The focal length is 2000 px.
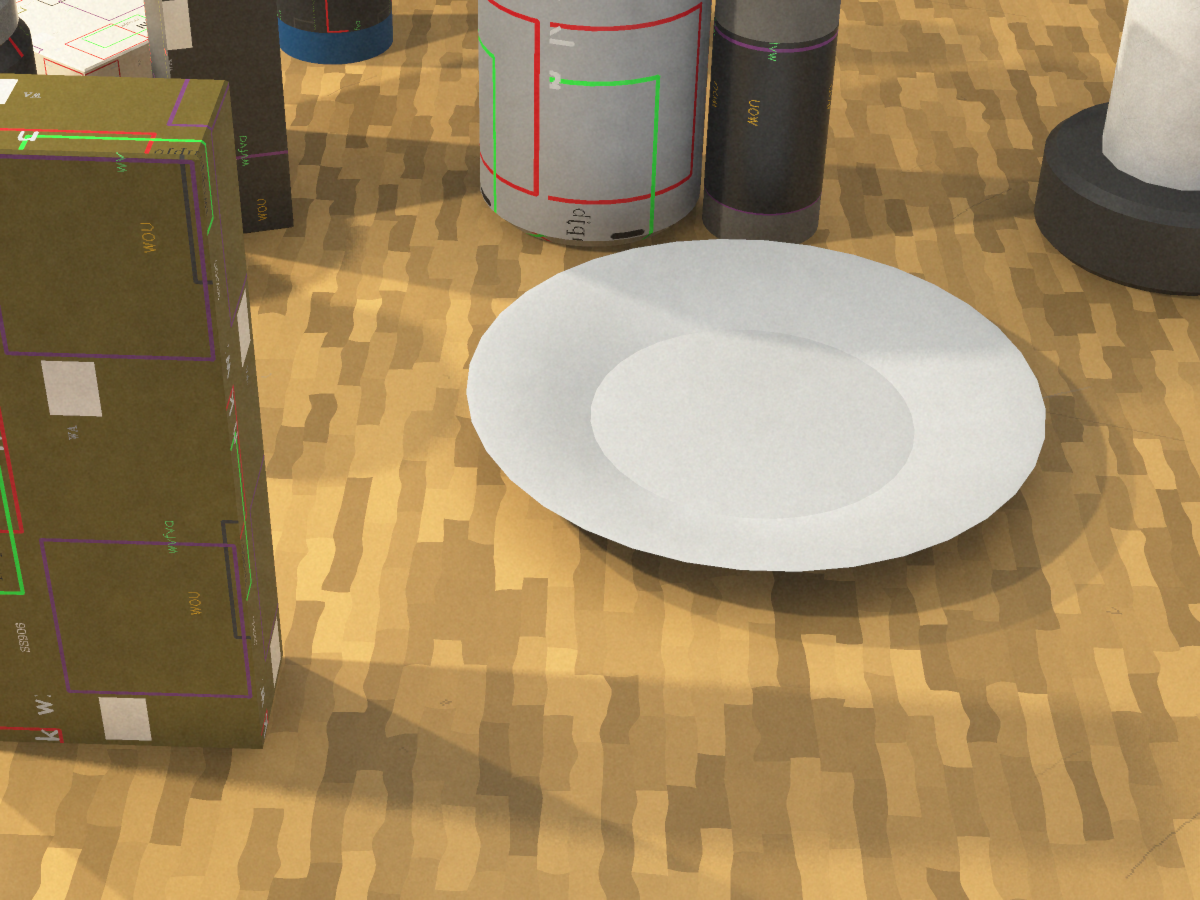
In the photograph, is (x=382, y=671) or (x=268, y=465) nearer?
(x=382, y=671)

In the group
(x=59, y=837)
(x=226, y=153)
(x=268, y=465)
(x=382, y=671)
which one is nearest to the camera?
(x=226, y=153)

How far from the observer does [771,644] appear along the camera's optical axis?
0.59m

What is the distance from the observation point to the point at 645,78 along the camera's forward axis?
28.39 inches

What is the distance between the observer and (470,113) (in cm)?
85.1

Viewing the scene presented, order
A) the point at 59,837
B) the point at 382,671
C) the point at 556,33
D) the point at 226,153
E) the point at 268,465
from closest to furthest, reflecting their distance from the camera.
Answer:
the point at 226,153, the point at 59,837, the point at 382,671, the point at 268,465, the point at 556,33

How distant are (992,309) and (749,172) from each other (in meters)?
0.10

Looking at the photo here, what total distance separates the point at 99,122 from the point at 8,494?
0.10 metres

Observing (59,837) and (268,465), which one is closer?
(59,837)

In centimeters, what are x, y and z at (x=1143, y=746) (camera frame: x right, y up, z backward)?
(15.1, -8.2, -55.5)

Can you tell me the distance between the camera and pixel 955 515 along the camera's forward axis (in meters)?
0.61

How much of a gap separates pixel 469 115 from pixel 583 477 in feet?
0.89

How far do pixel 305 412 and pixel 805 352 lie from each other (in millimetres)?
175

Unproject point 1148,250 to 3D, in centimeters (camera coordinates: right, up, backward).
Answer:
(20.1, 7.3, -73.5)

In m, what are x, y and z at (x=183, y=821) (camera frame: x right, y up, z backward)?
(-0.109, -0.097, -0.525)

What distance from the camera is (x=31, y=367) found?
47.1 cm

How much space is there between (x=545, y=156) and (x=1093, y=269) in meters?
0.21

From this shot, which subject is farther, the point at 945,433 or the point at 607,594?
the point at 945,433

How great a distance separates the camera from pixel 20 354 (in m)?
0.47

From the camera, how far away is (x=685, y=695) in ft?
1.86

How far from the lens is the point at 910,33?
926mm

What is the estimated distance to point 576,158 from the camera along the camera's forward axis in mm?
736

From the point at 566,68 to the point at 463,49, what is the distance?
0.20m
